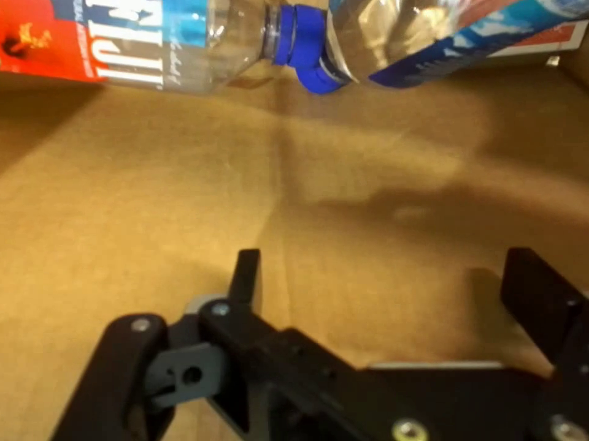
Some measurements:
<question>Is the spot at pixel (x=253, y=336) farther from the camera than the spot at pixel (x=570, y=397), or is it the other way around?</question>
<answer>spot at pixel (x=253, y=336)</answer>
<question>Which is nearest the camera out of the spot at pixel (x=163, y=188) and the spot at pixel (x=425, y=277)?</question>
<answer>spot at pixel (x=425, y=277)</answer>
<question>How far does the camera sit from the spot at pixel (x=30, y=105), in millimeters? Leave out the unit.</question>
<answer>260</answer>
